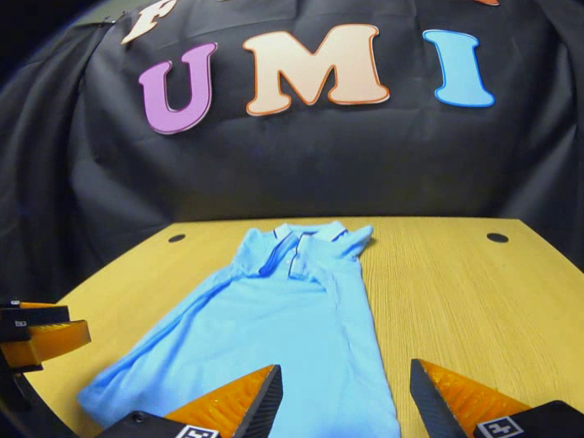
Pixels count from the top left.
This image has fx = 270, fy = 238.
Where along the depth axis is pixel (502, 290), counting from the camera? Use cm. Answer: 30.3 cm
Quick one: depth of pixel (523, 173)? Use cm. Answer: 54.9 cm
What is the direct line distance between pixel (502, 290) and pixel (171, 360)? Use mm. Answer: 505 mm
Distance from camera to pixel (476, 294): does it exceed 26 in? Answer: Nope
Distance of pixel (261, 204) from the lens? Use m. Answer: 0.791 m
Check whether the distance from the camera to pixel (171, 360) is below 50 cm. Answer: Yep
